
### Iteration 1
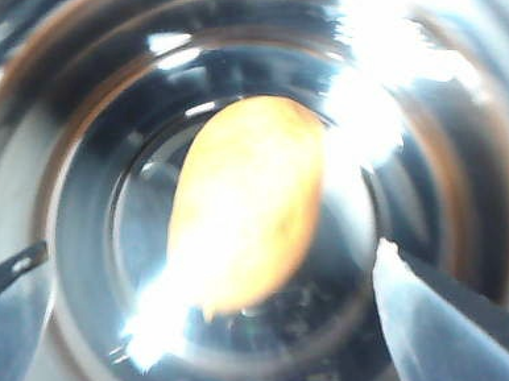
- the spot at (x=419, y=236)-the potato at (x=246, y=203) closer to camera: the potato at (x=246, y=203)
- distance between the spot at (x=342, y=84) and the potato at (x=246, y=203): 7.4 centimeters
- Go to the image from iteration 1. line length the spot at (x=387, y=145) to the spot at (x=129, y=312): 14.5 centimeters

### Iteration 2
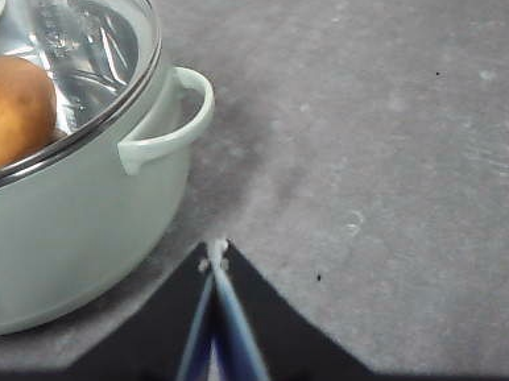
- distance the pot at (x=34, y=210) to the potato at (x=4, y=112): 9.6 centimeters
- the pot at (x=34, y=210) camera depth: 29.0 centimeters
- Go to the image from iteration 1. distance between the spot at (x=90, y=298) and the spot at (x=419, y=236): 15.5 centimeters
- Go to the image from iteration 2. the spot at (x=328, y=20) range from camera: 58.8 centimeters
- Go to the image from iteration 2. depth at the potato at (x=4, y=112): 35.4 centimeters
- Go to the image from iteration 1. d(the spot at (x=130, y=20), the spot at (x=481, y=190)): 15.4 centimeters
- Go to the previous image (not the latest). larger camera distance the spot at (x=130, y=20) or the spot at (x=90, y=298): the spot at (x=90, y=298)
